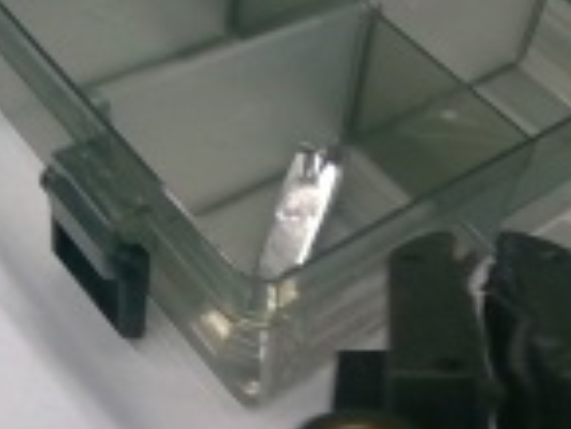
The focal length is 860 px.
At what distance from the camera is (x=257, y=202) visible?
0.195 meters

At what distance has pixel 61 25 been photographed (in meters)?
0.201

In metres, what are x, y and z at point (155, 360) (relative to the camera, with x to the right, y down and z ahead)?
(-0.024, 0.028, 0.169)

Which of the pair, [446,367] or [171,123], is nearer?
[446,367]

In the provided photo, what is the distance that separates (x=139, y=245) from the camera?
0.151 m

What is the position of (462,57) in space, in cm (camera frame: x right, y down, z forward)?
(4.6, -4.0, 21.7)

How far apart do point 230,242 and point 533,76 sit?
10.4 centimetres

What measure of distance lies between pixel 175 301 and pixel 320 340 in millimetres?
28

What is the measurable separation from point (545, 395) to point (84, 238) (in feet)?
0.329

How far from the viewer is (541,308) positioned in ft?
0.281

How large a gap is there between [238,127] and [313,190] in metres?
0.021

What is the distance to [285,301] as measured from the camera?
133 mm

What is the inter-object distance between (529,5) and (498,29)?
0.43 inches

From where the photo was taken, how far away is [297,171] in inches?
7.36

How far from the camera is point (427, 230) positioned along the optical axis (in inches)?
5.72

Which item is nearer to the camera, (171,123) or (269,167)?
(171,123)

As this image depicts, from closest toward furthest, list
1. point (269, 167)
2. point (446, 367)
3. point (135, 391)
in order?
point (446, 367) → point (135, 391) → point (269, 167)

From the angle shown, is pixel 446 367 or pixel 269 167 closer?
pixel 446 367

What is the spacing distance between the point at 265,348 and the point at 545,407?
7.3 cm

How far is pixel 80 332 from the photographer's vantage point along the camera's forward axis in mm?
172

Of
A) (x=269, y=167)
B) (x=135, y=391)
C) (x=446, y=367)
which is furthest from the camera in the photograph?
(x=269, y=167)

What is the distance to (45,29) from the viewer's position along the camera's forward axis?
0.652 feet

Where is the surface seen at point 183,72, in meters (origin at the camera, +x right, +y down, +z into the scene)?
(-0.018, -0.026, 0.161)
